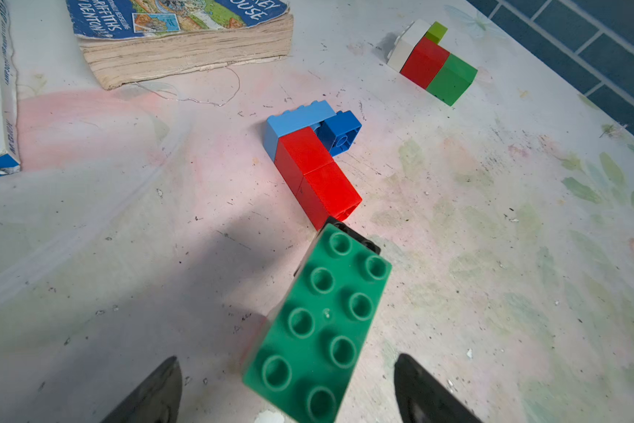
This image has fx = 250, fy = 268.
Input: Sweeping the green brick seen at (455, 76) away from the light-blue brick seen at (308, 116) means moving it which way in the image, right or left?
Output: right
Input: Within the frame, could more equal-width items be lined up side by side to the left of the book seen at (148, 30) than to its right?
Output: no
Input: In the horizontal range covered by the light-blue brick seen at (308, 116) and the book seen at (148, 30), is the light-blue brick seen at (308, 116) at the left or right end?
Output: right
